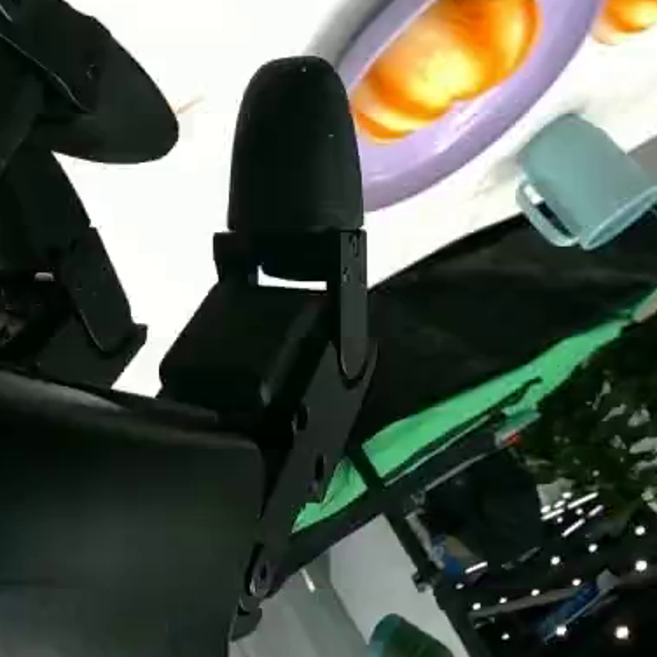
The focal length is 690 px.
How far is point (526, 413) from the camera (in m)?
1.615
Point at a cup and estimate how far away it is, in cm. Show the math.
Location: (575, 168)
Endpoints: (530, 140), (620, 230)
Apparent size = √((620 - 530)² + (230 - 140)²) = 127 px
Actual size ≈ 10.9 cm
Depth = focal length × actual size / apparent size = 690 × 10.9 / 127 = 59.2 cm
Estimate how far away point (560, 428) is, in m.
4.083
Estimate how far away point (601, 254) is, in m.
1.119
